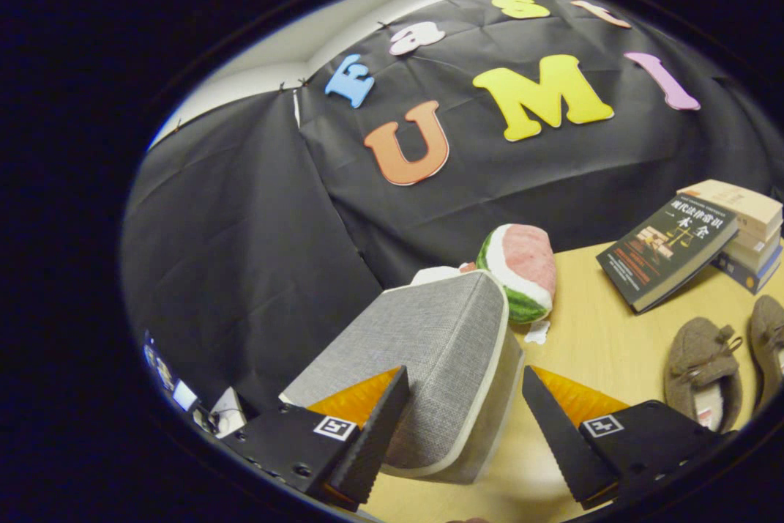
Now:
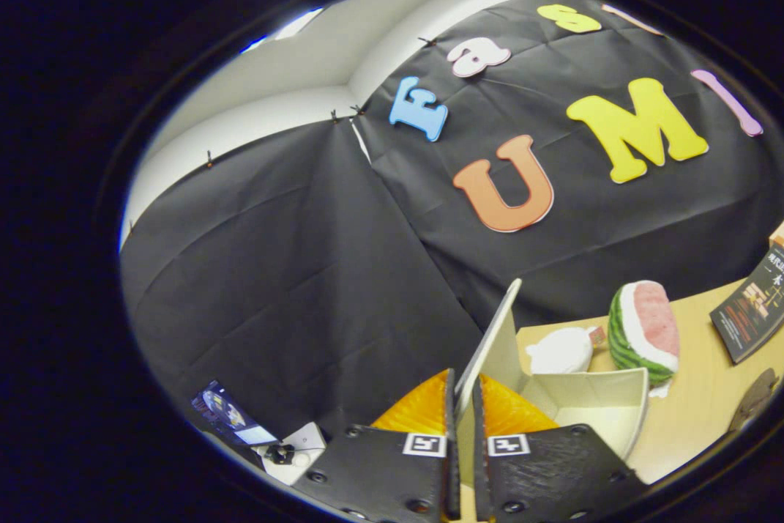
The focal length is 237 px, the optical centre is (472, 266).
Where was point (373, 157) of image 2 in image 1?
[303, 122]
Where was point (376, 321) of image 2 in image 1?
[282, 271]
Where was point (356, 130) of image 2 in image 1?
[295, 99]
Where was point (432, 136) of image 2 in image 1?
[355, 103]
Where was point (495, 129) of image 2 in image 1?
[409, 96]
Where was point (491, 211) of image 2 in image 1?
[392, 166]
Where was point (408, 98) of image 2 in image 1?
[346, 72]
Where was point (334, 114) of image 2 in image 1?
[282, 86]
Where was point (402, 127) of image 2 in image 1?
[334, 96]
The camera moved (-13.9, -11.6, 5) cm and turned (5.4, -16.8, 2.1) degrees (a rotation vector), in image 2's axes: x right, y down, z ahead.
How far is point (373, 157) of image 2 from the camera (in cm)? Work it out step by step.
Same point in image 1: (303, 122)
Lens distortion: too large to triangulate
Depth ≈ 92.8 cm
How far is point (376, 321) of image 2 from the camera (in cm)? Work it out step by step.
Same point in image 1: (282, 271)
Lens distortion: too large to triangulate
Depth ≈ 80.7 cm
